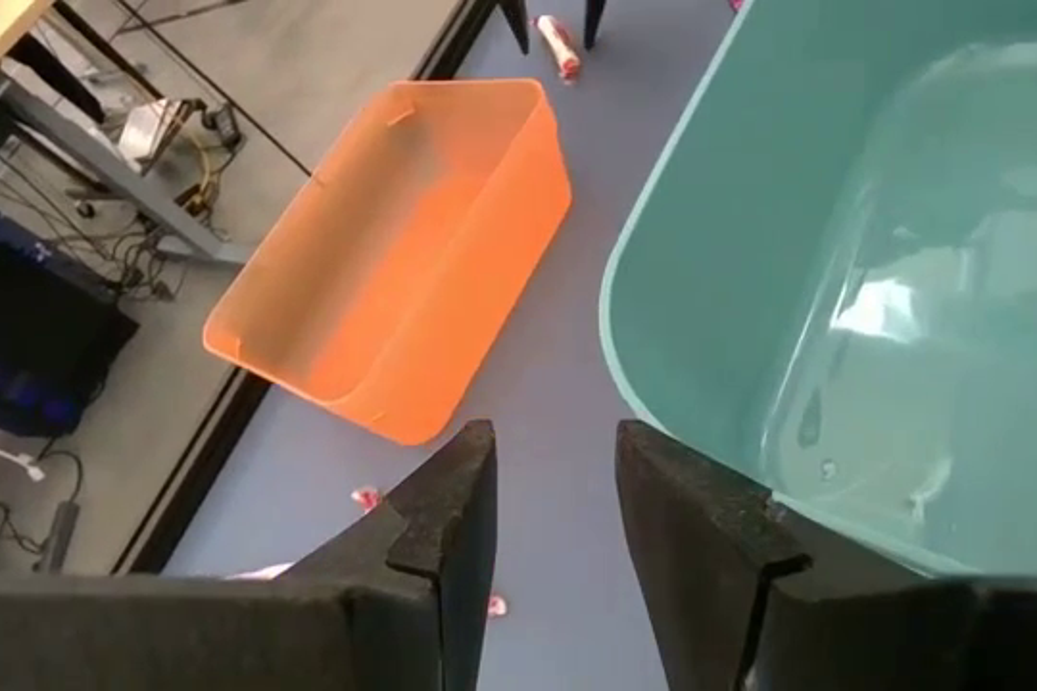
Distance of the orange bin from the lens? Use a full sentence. The camera's distance to the orange bin comes out to 0.366 meters.
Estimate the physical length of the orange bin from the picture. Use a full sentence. The estimate for the length of the orange bin is 0.194 meters.
